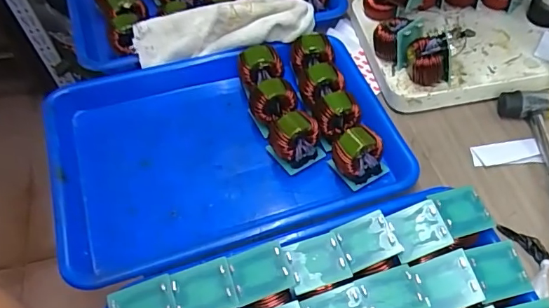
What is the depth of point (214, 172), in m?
0.46
